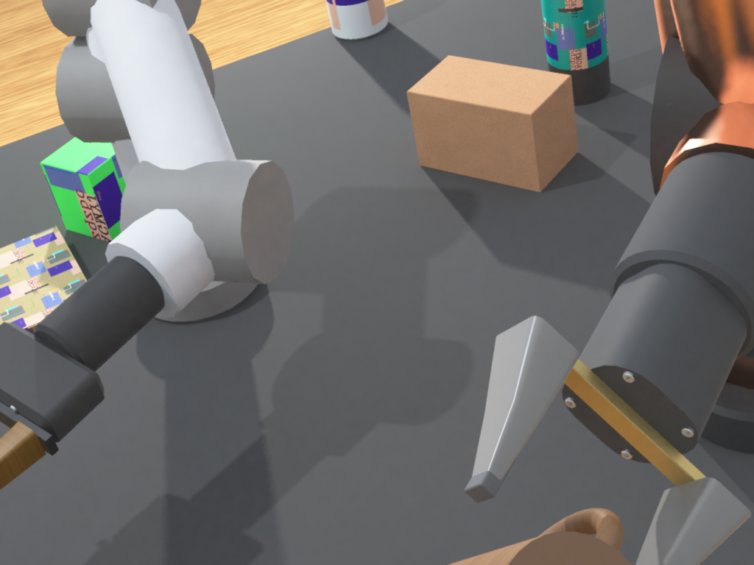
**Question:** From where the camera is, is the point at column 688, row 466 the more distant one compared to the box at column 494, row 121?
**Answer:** no

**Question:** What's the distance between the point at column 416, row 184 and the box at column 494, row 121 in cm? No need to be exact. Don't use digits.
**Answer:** eleven centimetres

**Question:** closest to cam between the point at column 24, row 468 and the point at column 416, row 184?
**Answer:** the point at column 24, row 468

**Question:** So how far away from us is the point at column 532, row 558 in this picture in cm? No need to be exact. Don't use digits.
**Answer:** forty-two centimetres

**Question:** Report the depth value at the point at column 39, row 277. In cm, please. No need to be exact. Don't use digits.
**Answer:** one hundred twelve centimetres

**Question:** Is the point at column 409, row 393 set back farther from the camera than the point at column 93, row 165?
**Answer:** no

